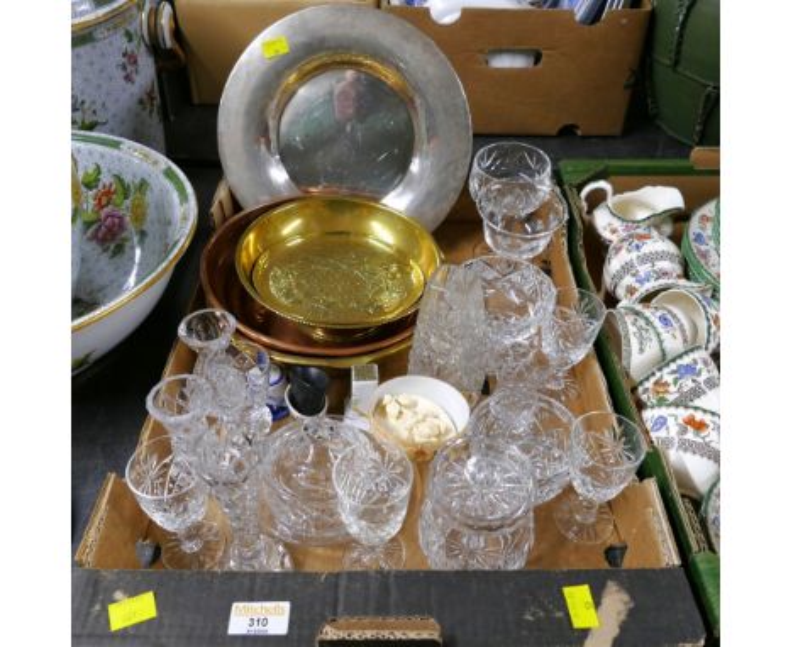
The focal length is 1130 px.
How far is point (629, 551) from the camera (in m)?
1.090
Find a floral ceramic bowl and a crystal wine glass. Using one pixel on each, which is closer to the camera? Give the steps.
Floral ceramic bowl: at (124, 237), depth: about 134.4 cm
Crystal wine glass: at (239, 492), depth: about 103.9 cm
Comparison: 103.9 < 134.4
Closer: crystal wine glass
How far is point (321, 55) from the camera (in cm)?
135.4
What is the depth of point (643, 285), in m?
1.329
